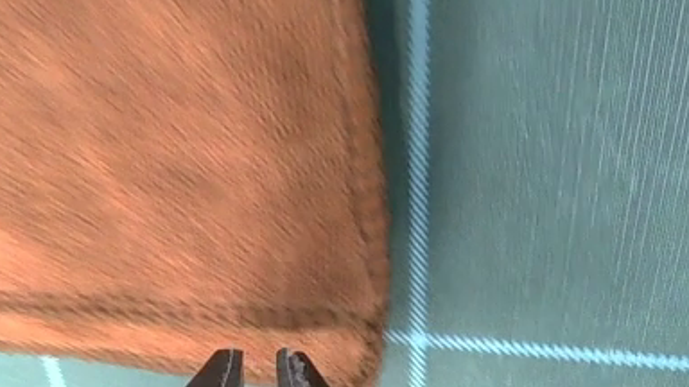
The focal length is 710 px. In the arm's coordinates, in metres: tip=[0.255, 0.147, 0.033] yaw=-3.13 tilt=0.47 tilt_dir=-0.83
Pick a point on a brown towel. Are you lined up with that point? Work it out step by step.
Brown towel: pixel (34, 103)
Spot straight below the gripper: (283, 323)
Error right in the picture ≈ -0.056 m
Error up in the picture ≈ 0.048 m
Picture right, in the arm's axes = (cos(yaw), sin(yaw)) = (cos(-3.13), sin(-3.13)) = (-1.000, -0.012)
Picture up, in the arm's axes = (-sin(yaw), cos(yaw)) = (0.012, -1.000)
Move = error right · picture right + error up · picture up = -0.056 · (-1.000, -0.012) + 0.048 · (0.012, -1.000) = (0.057, -0.047) m
New position = tip + move = (0.255, 0.147) + (0.057, -0.047) = (0.312, 0.100) m
Length of the move = √(0.057² + (-0.047)²) = 0.074 m
Lined up (within 0.02 m)? 0.074 ≥ 0.02, so no
